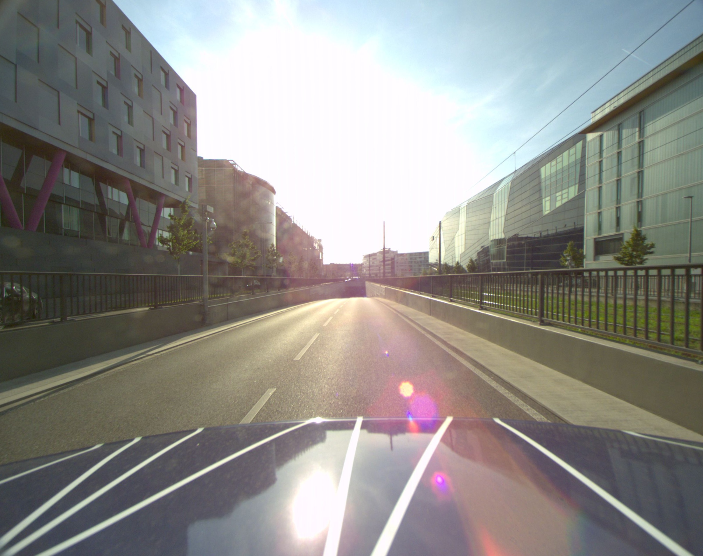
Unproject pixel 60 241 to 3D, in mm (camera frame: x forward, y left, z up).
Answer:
(21597, 22634, 2807)

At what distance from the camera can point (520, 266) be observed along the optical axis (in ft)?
183

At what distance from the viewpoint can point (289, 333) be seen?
359 inches

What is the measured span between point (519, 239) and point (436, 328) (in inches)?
2288

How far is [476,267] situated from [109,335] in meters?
73.6

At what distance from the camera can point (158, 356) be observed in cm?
667

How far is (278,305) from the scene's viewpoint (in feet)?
63.2

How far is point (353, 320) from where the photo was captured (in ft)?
39.9

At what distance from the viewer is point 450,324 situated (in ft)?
29.3

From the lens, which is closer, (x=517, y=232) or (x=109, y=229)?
(x=109, y=229)

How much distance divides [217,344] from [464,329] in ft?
24.1

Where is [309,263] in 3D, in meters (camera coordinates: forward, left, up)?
(68.39, 10.51, 3.50)

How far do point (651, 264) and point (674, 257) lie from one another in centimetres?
235

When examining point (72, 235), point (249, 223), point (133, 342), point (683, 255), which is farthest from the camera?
point (249, 223)

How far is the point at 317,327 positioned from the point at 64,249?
24599 millimetres

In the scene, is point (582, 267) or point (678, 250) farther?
point (582, 267)

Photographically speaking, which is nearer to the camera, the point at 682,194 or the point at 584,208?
the point at 682,194

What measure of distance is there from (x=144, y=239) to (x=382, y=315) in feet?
97.8

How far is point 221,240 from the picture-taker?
4966cm

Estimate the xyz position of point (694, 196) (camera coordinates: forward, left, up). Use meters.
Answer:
(26.17, -35.24, 8.33)

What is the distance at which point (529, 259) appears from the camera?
5244 cm

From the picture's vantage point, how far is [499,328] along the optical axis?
5.69 m

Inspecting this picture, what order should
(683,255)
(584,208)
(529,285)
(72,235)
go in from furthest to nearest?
(584,208)
(683,255)
(72,235)
(529,285)
